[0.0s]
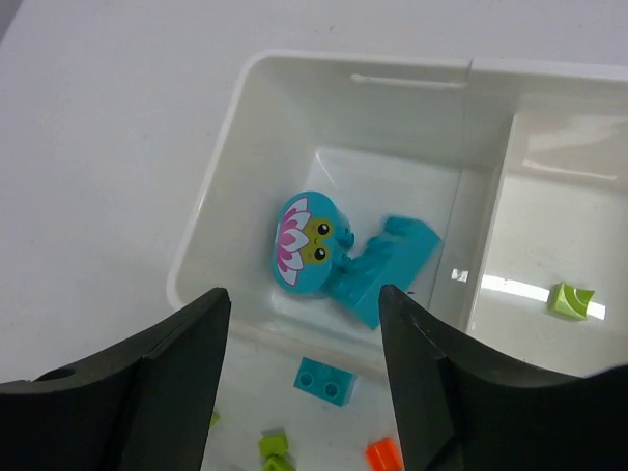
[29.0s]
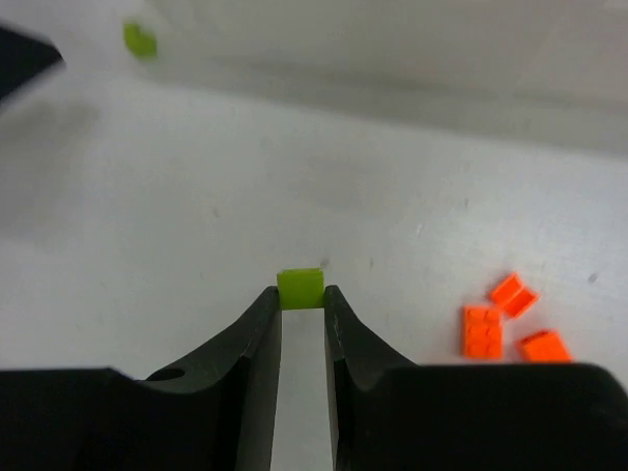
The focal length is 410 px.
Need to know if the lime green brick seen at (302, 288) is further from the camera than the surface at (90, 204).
No
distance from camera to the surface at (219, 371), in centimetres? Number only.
7.5
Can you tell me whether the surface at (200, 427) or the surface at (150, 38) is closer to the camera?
surface at (200, 427)
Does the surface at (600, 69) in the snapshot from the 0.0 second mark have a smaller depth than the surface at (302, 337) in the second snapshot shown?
Yes
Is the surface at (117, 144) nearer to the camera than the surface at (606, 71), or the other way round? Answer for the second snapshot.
surface at (606, 71)
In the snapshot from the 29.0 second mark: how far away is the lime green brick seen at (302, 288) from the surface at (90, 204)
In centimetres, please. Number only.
18.5
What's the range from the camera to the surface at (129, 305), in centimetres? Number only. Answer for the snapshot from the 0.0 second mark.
31.3
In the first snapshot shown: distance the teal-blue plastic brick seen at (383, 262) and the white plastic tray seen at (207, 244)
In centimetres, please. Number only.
9.8
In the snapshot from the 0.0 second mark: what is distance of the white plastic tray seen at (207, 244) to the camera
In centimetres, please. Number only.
21.3
